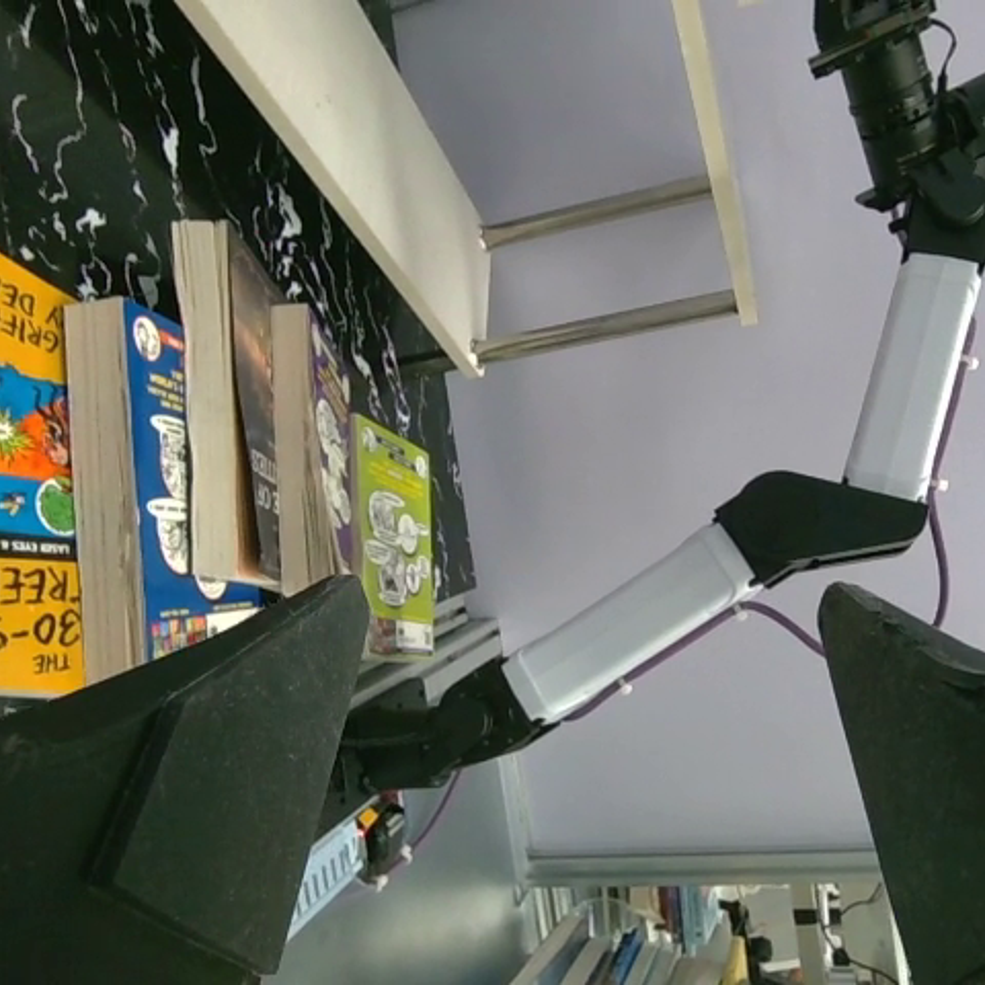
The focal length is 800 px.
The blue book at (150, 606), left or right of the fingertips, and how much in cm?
22.2 centimeters left
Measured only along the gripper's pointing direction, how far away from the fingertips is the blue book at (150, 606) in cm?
about 13.0 centimeters
